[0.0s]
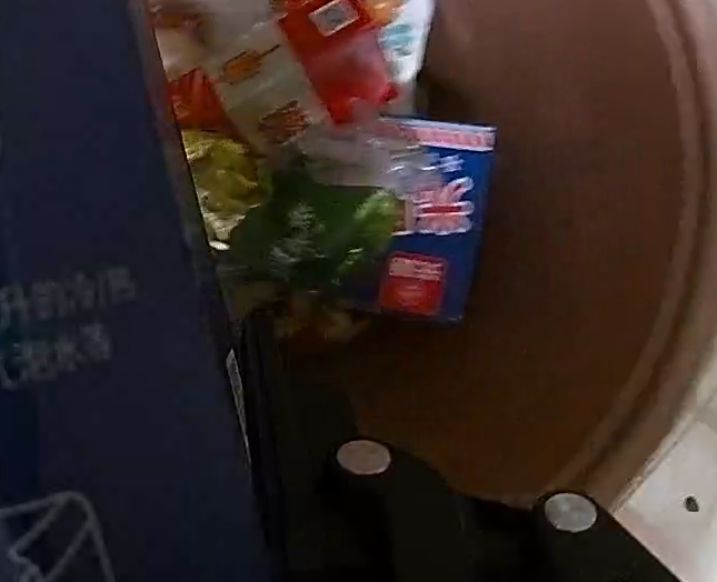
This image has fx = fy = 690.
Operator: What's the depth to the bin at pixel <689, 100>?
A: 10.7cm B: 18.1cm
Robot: B: 18.1cm
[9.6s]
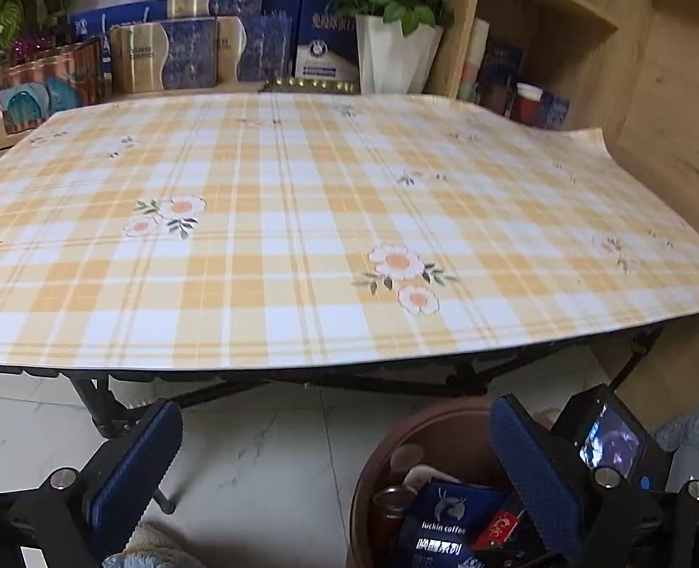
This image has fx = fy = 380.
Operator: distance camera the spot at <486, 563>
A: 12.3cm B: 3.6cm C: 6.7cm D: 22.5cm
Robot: D: 22.5cm
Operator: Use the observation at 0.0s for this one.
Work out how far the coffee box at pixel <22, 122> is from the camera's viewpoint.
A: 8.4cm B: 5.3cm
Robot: B: 5.3cm
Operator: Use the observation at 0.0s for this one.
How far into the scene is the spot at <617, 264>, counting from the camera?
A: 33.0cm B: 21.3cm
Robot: B: 21.3cm
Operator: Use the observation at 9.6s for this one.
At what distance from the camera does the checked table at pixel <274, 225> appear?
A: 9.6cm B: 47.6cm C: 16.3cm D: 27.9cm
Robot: D: 27.9cm
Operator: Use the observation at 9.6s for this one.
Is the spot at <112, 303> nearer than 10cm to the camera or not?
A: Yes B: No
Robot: B: No
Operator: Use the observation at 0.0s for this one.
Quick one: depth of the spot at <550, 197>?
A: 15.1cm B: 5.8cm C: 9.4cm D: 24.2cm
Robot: D: 24.2cm
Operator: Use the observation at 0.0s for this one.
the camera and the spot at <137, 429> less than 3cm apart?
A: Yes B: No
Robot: B: No
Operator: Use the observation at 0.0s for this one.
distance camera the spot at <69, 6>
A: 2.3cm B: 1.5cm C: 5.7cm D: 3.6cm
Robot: C: 5.7cm
